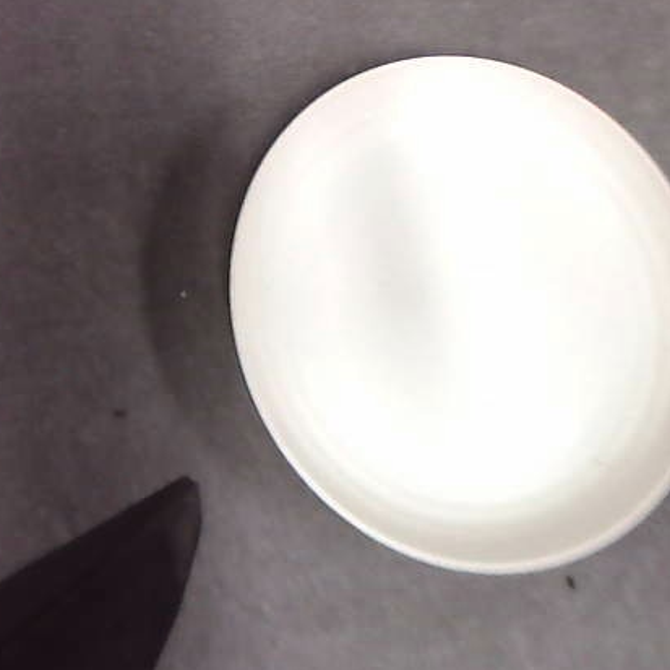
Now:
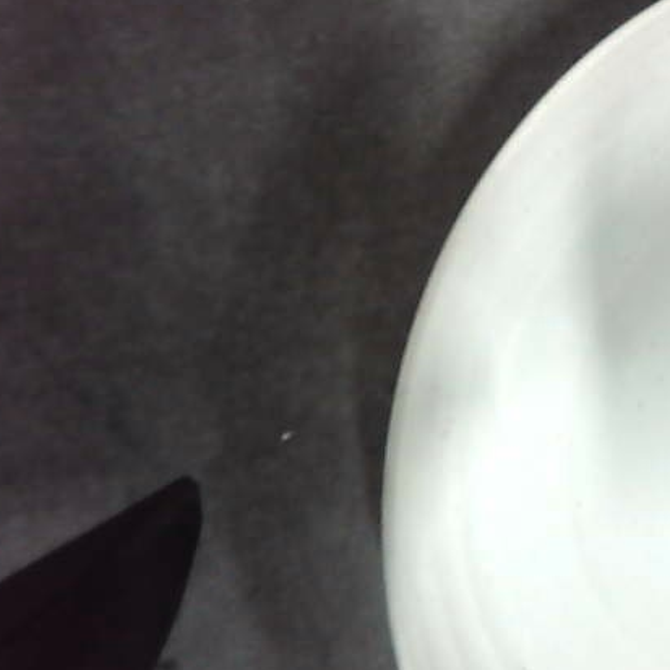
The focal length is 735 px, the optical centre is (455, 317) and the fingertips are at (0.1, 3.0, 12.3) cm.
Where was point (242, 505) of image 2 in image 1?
[159, 328]
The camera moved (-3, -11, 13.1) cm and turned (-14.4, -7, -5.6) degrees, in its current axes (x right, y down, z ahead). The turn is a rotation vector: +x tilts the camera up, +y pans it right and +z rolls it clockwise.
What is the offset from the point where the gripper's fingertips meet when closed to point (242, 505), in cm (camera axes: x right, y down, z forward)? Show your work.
In image 1: (159, 328)
Lens distortion: small
Without the rotation = (159, 328) rotated by (14.4, 7, 5.6) degrees = (261, 119)
Shift in y = 119 − 505 = -386 px
Pixels from centre = 119 − 317 = -198 px
Depth = (focal length × move down − pixels from centre × move ahead) / shift = (735 × (-11) − (-198) × 13.1) / (-386) = (-8085 − (-2593.8)) / (-386) = -5491.2 / (-386) = 14.2 cm
Right of the camera = (x − centre x) × depth / focal length = (242 − 455) × 14.2 / 735 = -4.1 cm
Down from the camera = (y − centre y) × depth / focal length = (505 − 317) × 14.2 / 735 = 3.6 cm
From the fingertips = (right, down, depth) − fingertips = (-4.1, 3.6, 14.2) − (0.1, 3.0, 12.3) = (-4.2, 0.6, 1.9) cm
Between the fingers? no
